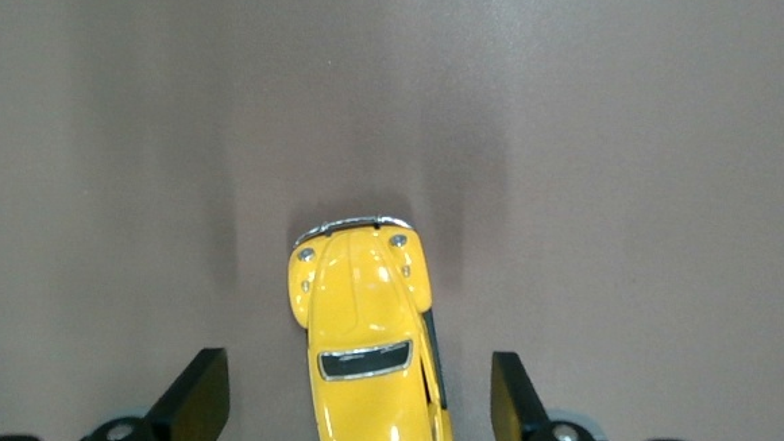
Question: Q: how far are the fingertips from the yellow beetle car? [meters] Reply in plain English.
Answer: 0.030 meters from the fingertips.

